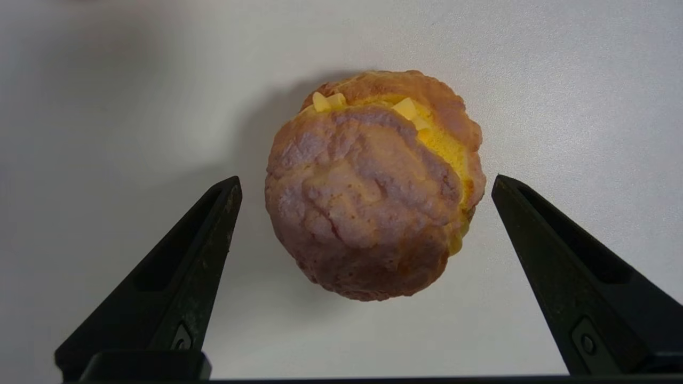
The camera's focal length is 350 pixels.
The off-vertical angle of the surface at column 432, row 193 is 62 degrees.
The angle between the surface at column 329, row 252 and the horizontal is 17 degrees.
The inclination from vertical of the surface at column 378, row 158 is 67 degrees.
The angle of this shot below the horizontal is 75 degrees.
